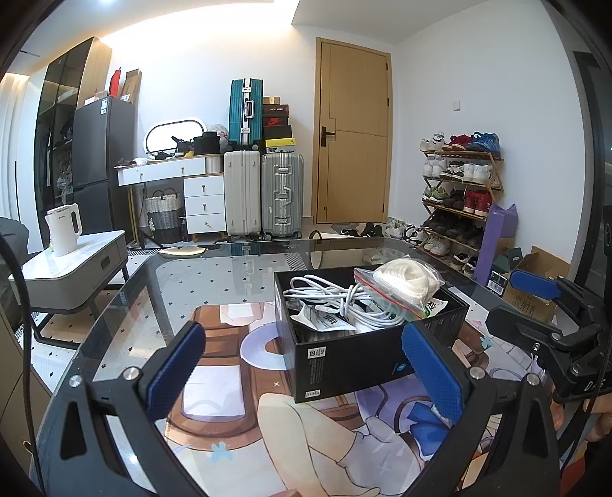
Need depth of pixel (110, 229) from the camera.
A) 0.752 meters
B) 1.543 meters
B
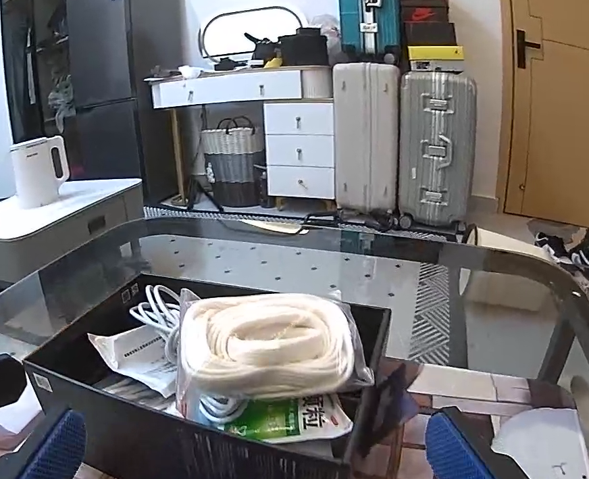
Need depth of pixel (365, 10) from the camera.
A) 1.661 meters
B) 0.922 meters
A
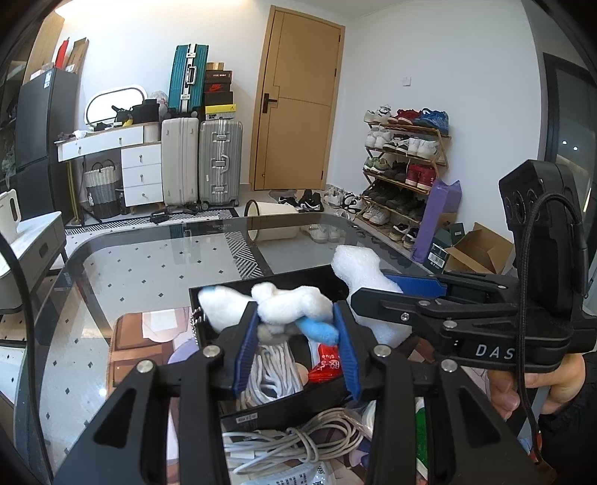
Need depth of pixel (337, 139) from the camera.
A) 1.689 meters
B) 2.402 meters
B
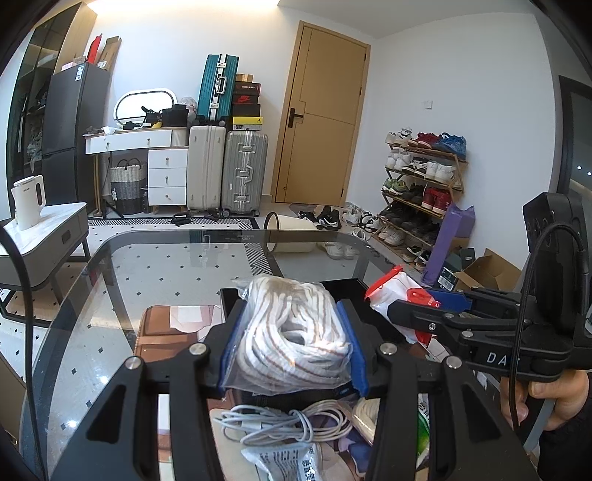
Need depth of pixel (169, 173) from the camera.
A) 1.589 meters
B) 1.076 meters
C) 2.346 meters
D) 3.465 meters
A
